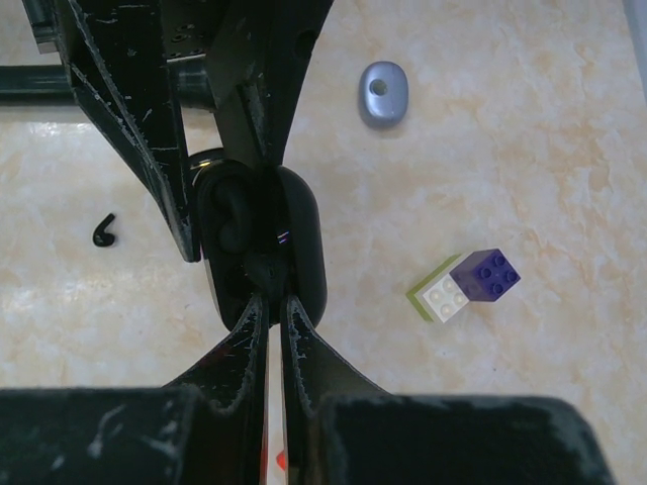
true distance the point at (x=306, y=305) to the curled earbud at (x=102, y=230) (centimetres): 28.8
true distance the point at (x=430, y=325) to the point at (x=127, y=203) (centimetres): 30.6
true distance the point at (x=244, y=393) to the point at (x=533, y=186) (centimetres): 46.9
